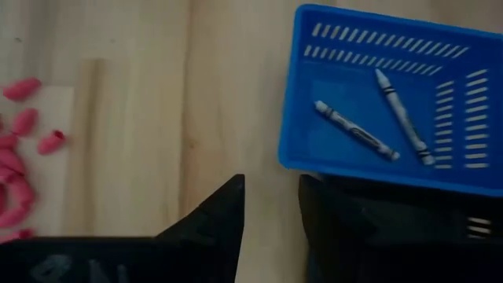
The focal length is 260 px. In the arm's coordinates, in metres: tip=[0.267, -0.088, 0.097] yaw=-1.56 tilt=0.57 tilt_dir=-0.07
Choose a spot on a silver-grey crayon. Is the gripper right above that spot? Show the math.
Silver-grey crayon: at (358, 133)
Spot straight below the gripper: (260, 194)
Error right in the image ~ 0.083 m
Error up in the image ~ 0.049 m
Image right, in the arm's axes = (cos(yaw), sin(yaw)) = (cos(-1.56), sin(-1.56)) = (0.011, -1.000)
Image up, in the arm's axes = (-sin(yaw), cos(yaw)) = (1.000, 0.011)
Move = error right * image right + error up * image up = 0.083 * (0.011, -1.000) + 0.049 * (1.000, 0.011) = (0.050, -0.082) m
Goal = tip + move = (0.267, -0.088) + (0.050, -0.082) = (0.317, -0.170) m
Distance to move = sqrt(0.050**2 + (-0.082)**2) = 0.096 m
Lined up (within 0.02 m)? 0.096 >= 0.02, so no
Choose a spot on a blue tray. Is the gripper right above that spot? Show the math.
Blue tray: at (438, 60)
Spot straight below the gripper: (260, 194)
Error right in the image ~ 0.143 m
Error up in the image ~ 0.104 m
Image right, in the arm's axes = (cos(yaw), sin(yaw)) = (cos(-1.56), sin(-1.56)) = (0.011, -1.000)
Image up, in the arm's axes = (-sin(yaw), cos(yaw)) = (1.000, 0.011)
Move = error right * image right + error up * image up = 0.143 * (0.011, -1.000) + 0.104 * (1.000, 0.011) = (0.106, -0.142) m
Goal = tip + move = (0.267, -0.088) + (0.106, -0.142) = (0.373, -0.230) m
Distance to move = sqrt(0.106**2 + (-0.142)**2) = 0.177 m
Lined up (within 0.02 m)? 0.177 >= 0.02, so no
